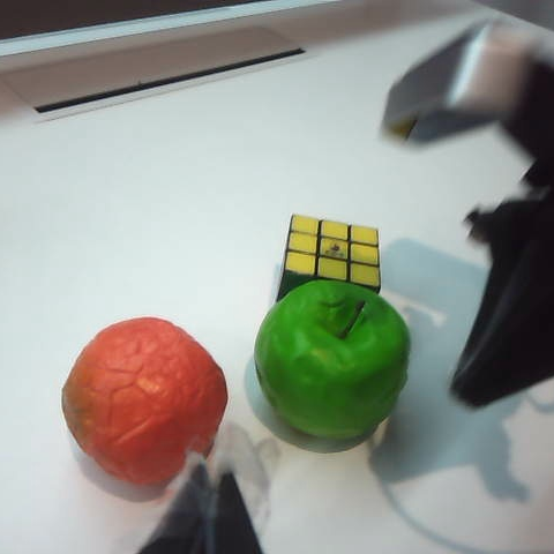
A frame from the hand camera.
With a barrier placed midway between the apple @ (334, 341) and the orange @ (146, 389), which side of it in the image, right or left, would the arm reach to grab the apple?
right
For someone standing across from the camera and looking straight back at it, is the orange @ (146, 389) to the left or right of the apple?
right
